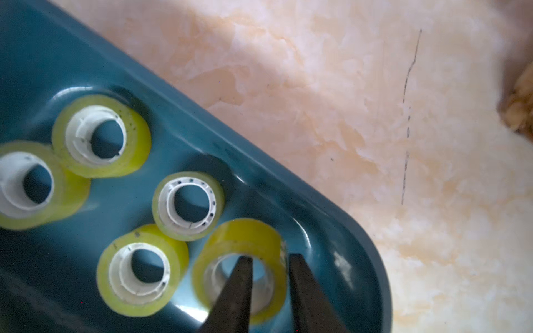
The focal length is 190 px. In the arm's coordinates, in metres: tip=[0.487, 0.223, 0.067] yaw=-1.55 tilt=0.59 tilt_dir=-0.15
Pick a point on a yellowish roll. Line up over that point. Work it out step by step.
Yellowish roll: at (95, 109)
Spot straight below the gripper: (267, 271)
Gap right in the image ≈ -0.109 m
Gap up in the image ≈ 0.086 m
Image right, in the arm's axes = (cos(yaw), sin(yaw)) = (cos(-1.55), sin(-1.55)) = (0.021, -1.000)
Image up, in the arm's axes = (-sin(yaw), cos(yaw)) = (1.000, 0.021)
Move = gap right × image right + gap up × image up = -0.109 × (0.021, -1.000) + 0.086 × (1.000, 0.021) = (0.084, 0.111) m
Target = tip + move = (0.487, 0.223) + (0.084, 0.111) = (0.571, 0.334) m
Distance to move = √(0.084² + 0.111²) = 0.139 m
Lined up before moving (within 0.02 m)? 0.139 ≥ 0.02, so no
